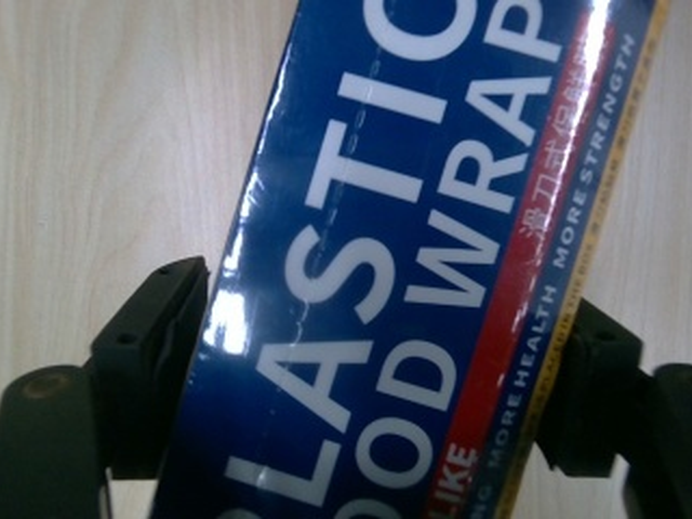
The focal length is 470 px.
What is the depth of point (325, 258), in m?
0.067
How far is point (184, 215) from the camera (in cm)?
18.2
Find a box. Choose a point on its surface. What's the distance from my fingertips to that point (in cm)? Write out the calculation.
Where the fingertips would meet: pixel (338, 290), depth ~ 11.4 cm
Box: pixel (453, 107), depth ~ 6.4 cm
Ahead = object depth - fingertip depth = 6.4 - 11.4 = -5.0 cm
Right of the fingertips ~ 1.1 cm
Down from the fingertips ~ -2.8 cm
Total distance = sqrt(ahead**2 + right**2 + down**2) = sqrt((-5.0)**2 + 1.1**2 + (-2.8)**2) = 5.8 cm
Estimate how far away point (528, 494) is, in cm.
17.7
